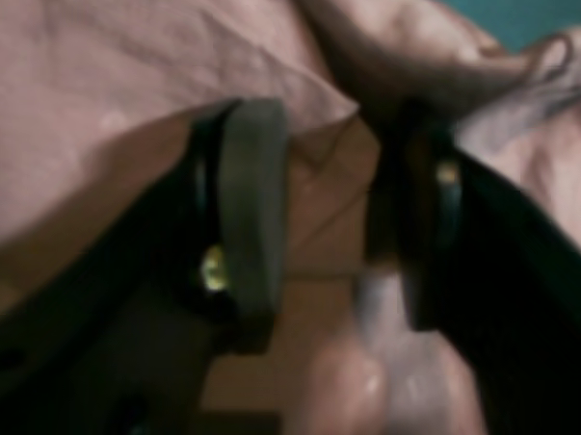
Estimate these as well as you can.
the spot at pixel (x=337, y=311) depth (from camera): 11 cm.
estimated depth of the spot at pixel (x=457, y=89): 10 cm.
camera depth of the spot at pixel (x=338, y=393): 11 cm.
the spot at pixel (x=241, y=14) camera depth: 11 cm.
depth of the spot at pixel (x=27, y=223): 11 cm.
